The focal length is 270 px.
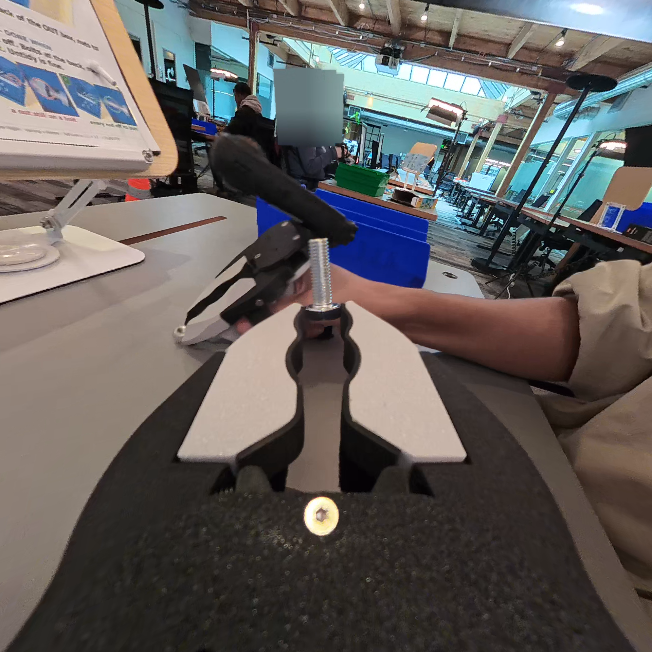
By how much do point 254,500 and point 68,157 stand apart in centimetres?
33.3

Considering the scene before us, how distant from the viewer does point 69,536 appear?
0.14 metres

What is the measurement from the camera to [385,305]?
0.30 meters

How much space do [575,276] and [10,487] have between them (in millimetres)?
511

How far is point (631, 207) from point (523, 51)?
5601 millimetres

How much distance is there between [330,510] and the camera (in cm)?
5.1

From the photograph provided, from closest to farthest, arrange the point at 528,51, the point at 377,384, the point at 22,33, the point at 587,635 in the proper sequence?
the point at 587,635
the point at 377,384
the point at 22,33
the point at 528,51

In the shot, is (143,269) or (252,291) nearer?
(252,291)

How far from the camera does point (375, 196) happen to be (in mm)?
1664

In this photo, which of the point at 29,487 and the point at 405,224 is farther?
the point at 405,224

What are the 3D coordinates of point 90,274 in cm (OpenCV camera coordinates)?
(-27.3, -5.9, 31.6)

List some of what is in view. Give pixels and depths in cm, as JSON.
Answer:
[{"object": "silver bolt", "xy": [319, 271], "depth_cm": 12.3}, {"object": "blue bin", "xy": [374, 240], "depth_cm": 40.0}, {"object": "nut", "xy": [180, 330], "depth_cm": 27.0}, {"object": "instruction sheet", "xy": [70, 88], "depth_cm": 26.1}]

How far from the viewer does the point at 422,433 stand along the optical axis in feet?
0.22

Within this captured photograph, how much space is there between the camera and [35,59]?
0.24 m

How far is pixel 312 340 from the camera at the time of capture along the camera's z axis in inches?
12.27

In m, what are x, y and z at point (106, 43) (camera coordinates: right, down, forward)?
(-0.238, -0.306, 0.297)

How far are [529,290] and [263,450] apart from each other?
3.67m

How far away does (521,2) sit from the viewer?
279.9 centimetres
